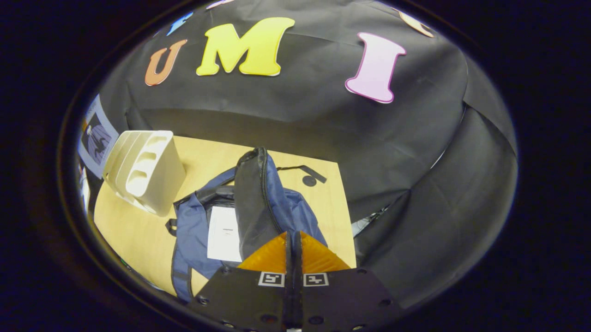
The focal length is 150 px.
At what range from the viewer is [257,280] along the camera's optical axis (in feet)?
0.209

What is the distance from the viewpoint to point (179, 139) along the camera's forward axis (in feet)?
2.061

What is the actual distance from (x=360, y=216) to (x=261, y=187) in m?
0.968

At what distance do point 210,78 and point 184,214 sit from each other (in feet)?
1.853

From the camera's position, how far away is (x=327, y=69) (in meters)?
0.340

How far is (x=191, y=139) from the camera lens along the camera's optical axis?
2.118ft

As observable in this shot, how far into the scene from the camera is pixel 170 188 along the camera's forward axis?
0.374 meters

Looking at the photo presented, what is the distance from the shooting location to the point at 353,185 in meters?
0.732

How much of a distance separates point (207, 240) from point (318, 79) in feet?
2.032

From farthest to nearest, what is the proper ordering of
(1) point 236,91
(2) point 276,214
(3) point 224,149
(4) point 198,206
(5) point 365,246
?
(5) point 365,246
(3) point 224,149
(1) point 236,91
(4) point 198,206
(2) point 276,214

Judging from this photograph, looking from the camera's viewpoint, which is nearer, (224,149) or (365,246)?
(224,149)

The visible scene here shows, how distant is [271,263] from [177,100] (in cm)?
80.2

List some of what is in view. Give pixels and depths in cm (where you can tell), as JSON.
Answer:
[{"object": "table", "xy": [129, 226]}, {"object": "schoolbag", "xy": [277, 203], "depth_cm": 15.9}]

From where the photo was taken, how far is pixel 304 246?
11.2 cm

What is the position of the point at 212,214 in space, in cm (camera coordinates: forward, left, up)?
(37.8, 22.5, -10.7)

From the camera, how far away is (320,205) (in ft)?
1.672

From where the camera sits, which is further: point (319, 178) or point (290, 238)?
point (319, 178)

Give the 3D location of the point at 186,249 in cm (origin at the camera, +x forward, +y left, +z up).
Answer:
(28.2, 27.5, -20.3)
